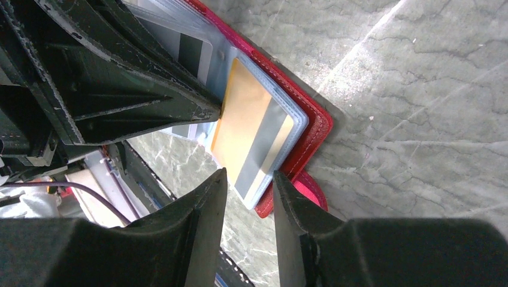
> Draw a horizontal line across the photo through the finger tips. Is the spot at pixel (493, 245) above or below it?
below
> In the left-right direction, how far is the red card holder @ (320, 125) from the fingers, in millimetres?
right: 35 mm
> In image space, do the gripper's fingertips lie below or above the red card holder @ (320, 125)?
below
